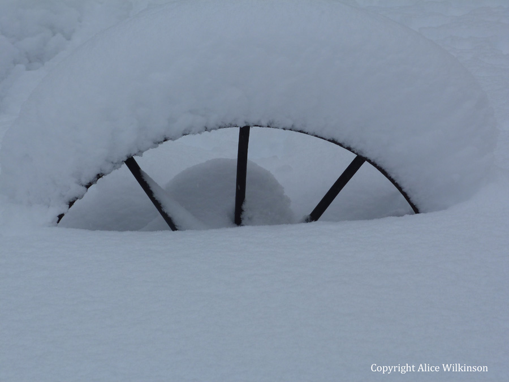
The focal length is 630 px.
please estimate depth for the snow-covered wheel @ (241, 188)
Round it.

6 ft

Compare the depth of the spot at pixel (41, 202) and the spot at pixel (259, 211). Which is farther?

the spot at pixel (259, 211)

does the vertical spoke @ (241, 172) exceed 3 ft in distance from the camera
(Y/N)

Y

What is the distance between the camera and the curved metal rim @ (294, 130)? Round it.

5 ft

Please determine how far apart the curved metal rim @ (294, 130) and the snow-covered wheel @ (241, 188) are. Round it.

1 ft

Report the depth value at the spot at pixel (289, 232). Round it.

5 ft

Let me know the depth of the spot at pixel (411, 88). Round it.

5 ft

